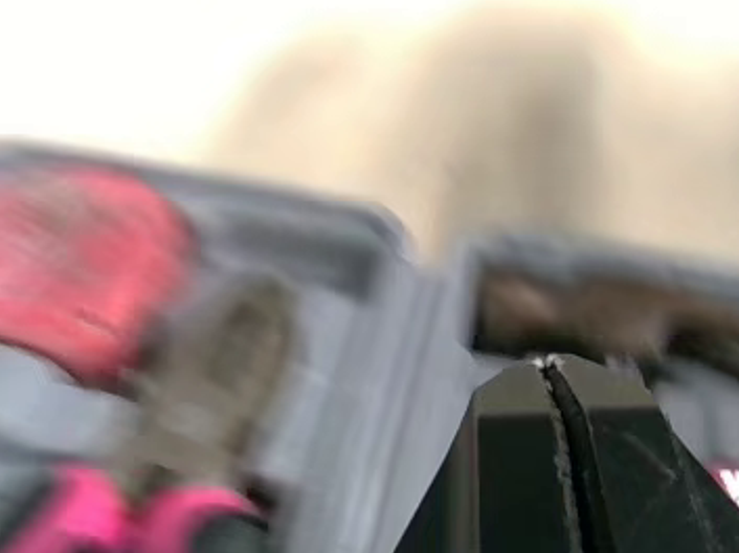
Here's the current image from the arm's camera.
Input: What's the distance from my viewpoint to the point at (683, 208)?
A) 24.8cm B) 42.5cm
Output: A) 24.8cm
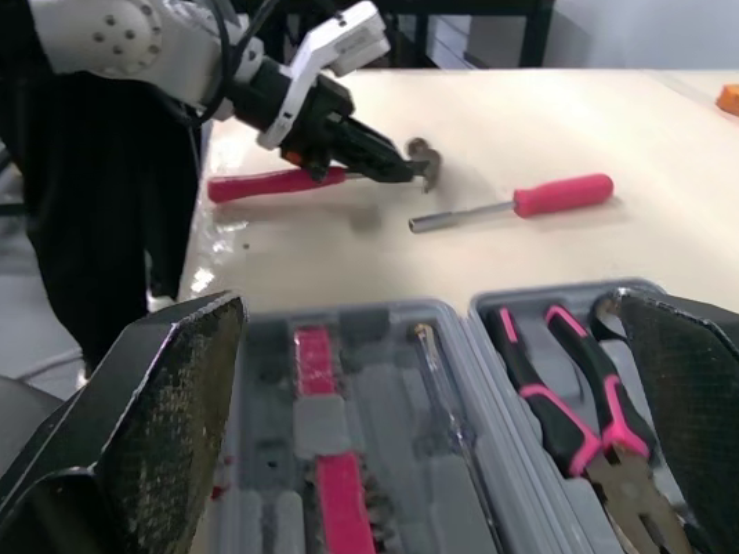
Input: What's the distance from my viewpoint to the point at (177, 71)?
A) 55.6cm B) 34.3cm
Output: B) 34.3cm
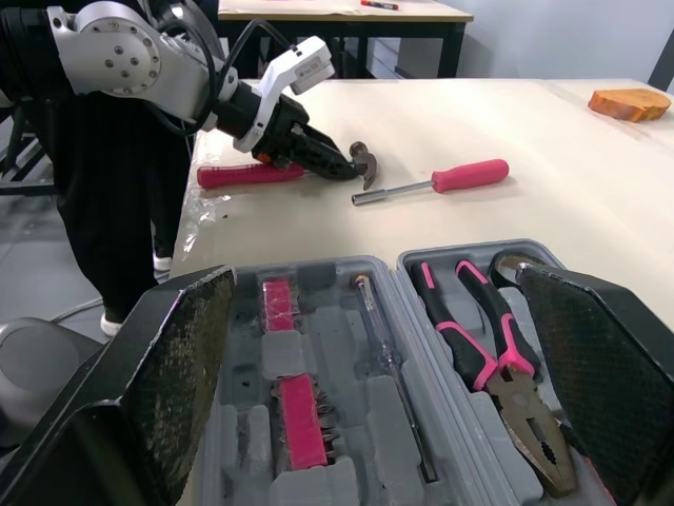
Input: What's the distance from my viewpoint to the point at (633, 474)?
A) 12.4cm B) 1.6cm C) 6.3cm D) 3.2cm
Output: C) 6.3cm
